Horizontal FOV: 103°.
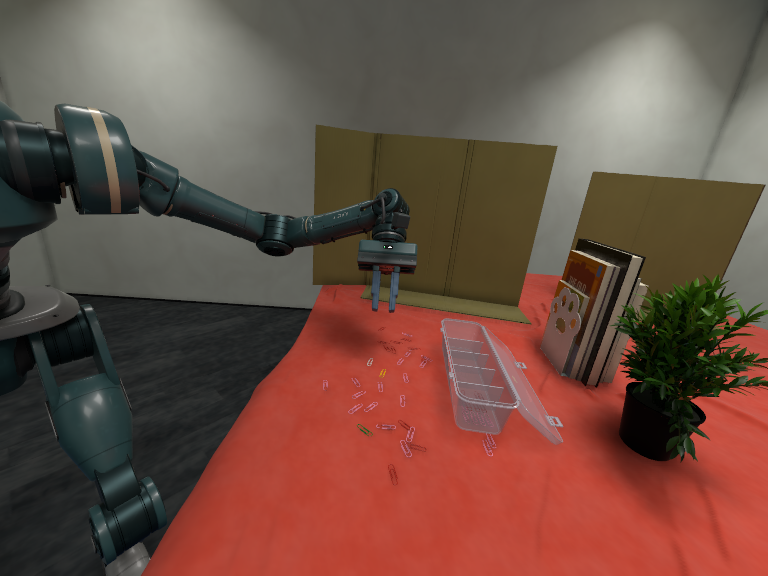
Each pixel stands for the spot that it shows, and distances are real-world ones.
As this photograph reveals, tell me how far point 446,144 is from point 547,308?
57.5 centimetres

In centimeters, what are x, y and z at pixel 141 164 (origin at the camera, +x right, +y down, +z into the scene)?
(-41.0, -20.9, 52.1)

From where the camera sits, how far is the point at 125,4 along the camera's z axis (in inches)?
75.50

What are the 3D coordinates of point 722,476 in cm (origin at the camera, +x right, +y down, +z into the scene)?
(44.6, 24.9, 40.6)

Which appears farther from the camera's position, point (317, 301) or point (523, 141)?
point (523, 141)

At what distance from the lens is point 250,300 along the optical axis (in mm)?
2581

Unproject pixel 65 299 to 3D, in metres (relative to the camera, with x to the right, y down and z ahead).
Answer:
(-0.658, 0.024, 0.636)

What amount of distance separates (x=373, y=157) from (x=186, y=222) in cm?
207.6

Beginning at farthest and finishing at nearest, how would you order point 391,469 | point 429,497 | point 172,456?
point 172,456 > point 391,469 > point 429,497

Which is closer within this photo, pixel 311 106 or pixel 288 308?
pixel 311 106

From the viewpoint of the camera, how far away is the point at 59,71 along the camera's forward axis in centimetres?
201.2

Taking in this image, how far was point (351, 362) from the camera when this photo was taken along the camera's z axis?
1.909ft

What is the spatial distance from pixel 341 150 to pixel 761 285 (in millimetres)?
2866

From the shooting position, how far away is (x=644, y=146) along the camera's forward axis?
2335 millimetres

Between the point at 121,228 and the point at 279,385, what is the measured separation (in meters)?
2.68

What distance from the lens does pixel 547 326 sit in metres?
0.69

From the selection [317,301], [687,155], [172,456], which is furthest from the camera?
[687,155]

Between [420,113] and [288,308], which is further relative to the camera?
[288,308]

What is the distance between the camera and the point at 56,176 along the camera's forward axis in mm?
447

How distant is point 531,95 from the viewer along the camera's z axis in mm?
2188

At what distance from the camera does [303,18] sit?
1983 mm

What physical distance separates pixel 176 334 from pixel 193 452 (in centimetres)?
110.4

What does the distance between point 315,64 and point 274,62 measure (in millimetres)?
271
